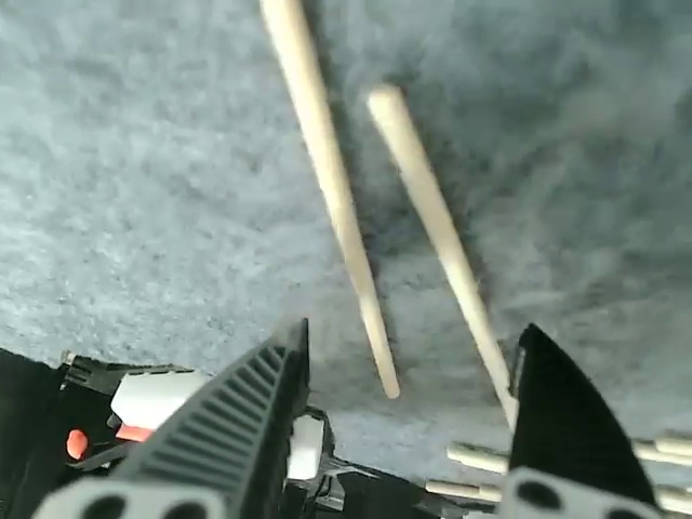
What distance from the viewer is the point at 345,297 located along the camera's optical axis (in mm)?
145

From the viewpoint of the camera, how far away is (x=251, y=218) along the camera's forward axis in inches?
4.90

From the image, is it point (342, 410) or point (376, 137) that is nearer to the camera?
point (376, 137)

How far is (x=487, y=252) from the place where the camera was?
118mm

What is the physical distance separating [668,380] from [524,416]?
0.09 meters

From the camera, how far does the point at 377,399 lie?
0.646 feet

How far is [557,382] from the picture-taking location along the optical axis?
0.316 ft

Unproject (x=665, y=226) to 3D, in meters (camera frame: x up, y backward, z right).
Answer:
(0.007, -0.101, 0.066)

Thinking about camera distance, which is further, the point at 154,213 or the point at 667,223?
the point at 154,213

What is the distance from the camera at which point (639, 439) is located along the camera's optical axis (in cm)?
18.0

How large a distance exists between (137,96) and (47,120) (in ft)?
0.09

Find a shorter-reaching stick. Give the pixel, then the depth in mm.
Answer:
[329,184], 107 mm

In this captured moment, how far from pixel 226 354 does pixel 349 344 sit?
0.05 m

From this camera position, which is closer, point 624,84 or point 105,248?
point 624,84

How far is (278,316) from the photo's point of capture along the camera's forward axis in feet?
0.53

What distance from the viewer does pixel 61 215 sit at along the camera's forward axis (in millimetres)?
139

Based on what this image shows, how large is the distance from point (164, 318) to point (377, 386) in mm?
83

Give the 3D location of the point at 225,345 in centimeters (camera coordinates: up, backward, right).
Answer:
(-3.2, -18.2, -4.4)
